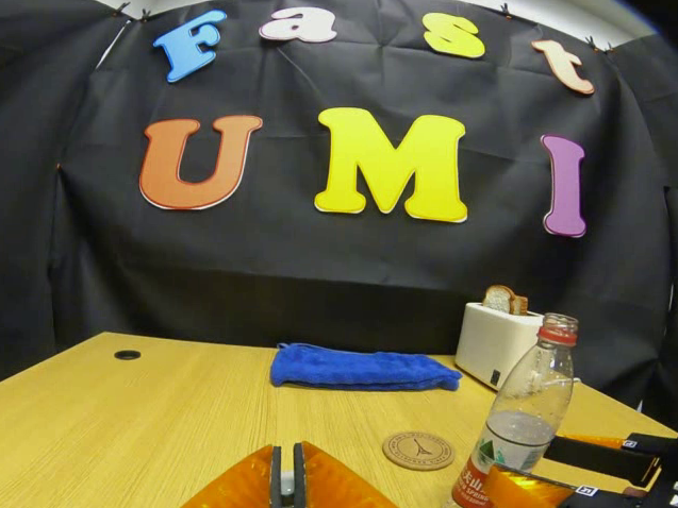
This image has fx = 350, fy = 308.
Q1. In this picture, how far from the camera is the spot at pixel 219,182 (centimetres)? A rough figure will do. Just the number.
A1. 73

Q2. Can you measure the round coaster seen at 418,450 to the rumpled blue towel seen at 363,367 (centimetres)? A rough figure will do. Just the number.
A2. 25

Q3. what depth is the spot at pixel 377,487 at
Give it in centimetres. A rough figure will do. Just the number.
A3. 25

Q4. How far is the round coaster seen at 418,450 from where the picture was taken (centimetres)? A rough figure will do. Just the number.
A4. 33

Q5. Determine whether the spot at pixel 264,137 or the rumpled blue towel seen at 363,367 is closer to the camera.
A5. rumpled blue towel seen at 363,367

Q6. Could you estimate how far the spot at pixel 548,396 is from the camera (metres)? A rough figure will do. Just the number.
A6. 0.17

